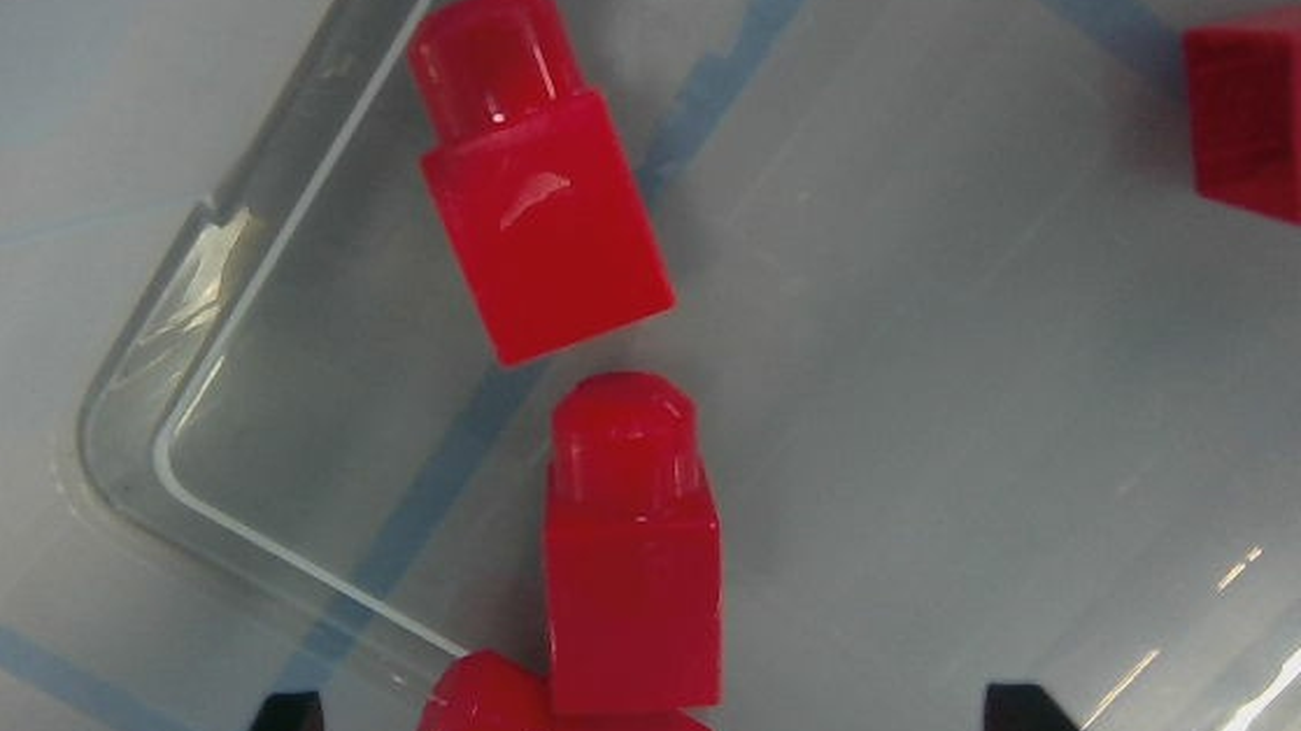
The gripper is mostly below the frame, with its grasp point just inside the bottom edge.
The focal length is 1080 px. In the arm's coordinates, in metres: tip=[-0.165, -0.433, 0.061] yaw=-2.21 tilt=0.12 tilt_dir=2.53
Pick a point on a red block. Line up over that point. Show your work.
Red block: pixel (631, 543)
Where the gripper would land: (632, 599)
Error right in the picture ≈ 0.000 m
Error up in the picture ≈ 0.010 m
Picture right, in the arm's axes = (cos(yaw), sin(yaw)) = (cos(-2.21), sin(-2.21)) = (-0.597, -0.803)
Picture up, in the arm's axes = (-sin(yaw), cos(yaw)) = (0.803, -0.597)
Move = error right × picture right + error up × picture up = 0.000 × (-0.597, -0.803) + 0.010 × (0.803, -0.597) = (0.008, -0.006) m
Target = tip + move = (-0.165, -0.433) + (0.008, -0.006) = (-0.157, -0.439) m
Length of the move = √(0.008² + (-0.006)²) = 0.010 m
Lined up to begin with (within 0.02 m)? 0.010 < 0.02, so yes
